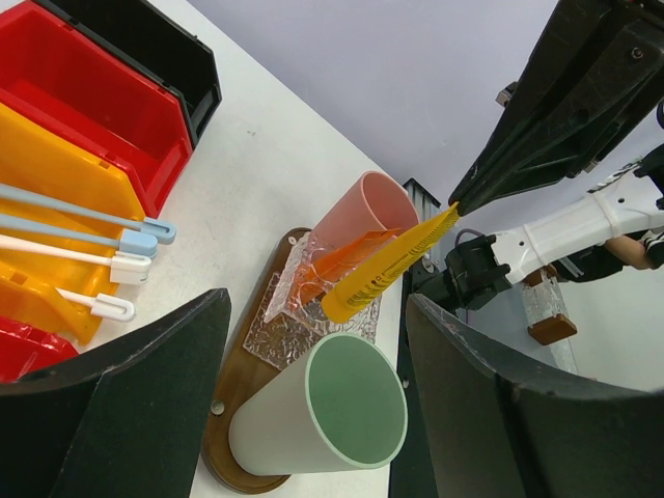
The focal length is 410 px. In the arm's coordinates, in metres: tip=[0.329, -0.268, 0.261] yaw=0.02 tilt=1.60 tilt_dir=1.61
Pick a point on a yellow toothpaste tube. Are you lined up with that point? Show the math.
Yellow toothpaste tube: pixel (375, 275)
Where the gripper would land if lowered straight down: (116, 447)
Gap right in the picture ≈ 0.084 m
Gap up in the picture ≈ 0.084 m
Picture right, in the arm's axes = (cos(yaw), sin(yaw)) = (cos(0.02), sin(0.02)) = (1.000, 0.020)
Picture up, in the arm's axes = (-sin(yaw), cos(yaw)) = (-0.020, 1.000)
Move = gap right × picture right + gap up × picture up = 0.084 × (1.000, 0.020) + 0.084 × (-0.020, 1.000) = (0.082, 0.086) m
New position = tip + move = (0.329, -0.268) + (0.082, 0.086) = (0.411, -0.182) m
Length of the move = √(0.082² + 0.086²) = 0.119 m
Lined up (within 0.02 m)? 0.119 ≥ 0.02, so no
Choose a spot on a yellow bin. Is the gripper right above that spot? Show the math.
Yellow bin: pixel (39, 163)
Where the gripper would land if lowered straight down: (116, 447)
Gap right in the picture ≈ -0.135 m
Gap up in the picture ≈ 0.167 m
Picture right, in the arm's axes = (cos(yaw), sin(yaw)) = (cos(0.02), sin(0.02)) = (1.000, 0.020)
Picture up, in the arm's axes = (-sin(yaw), cos(yaw)) = (-0.020, 1.000)
Move = gap right × picture right + gap up × picture up = -0.135 × (1.000, 0.020) + 0.167 × (-0.020, 1.000) = (-0.138, 0.164) m
New position = tip + move = (0.329, -0.268) + (-0.138, 0.164) = (0.191, -0.104) m
Length of the move = √((-0.138)² + 0.164²) = 0.214 m
Lined up (within 0.02 m)? 0.214 ≥ 0.02, so no
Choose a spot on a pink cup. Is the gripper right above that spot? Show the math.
Pink cup: pixel (354, 215)
Where the gripper would land if lowered straight down: (116, 447)
Gap right in the picture ≈ 0.115 m
Gap up in the picture ≈ 0.209 m
Picture right, in the arm's axes = (cos(yaw), sin(yaw)) = (cos(0.02), sin(0.02)) = (1.000, 0.020)
Picture up, in the arm's axes = (-sin(yaw), cos(yaw)) = (-0.020, 1.000)
Move = gap right × picture right + gap up × picture up = 0.115 × (1.000, 0.020) + 0.209 × (-0.020, 1.000) = (0.111, 0.211) m
New position = tip + move = (0.329, -0.268) + (0.111, 0.211) = (0.440, -0.057) m
Length of the move = √(0.111² + 0.211²) = 0.238 m
Lined up (within 0.02 m)? 0.238 ≥ 0.02, so no
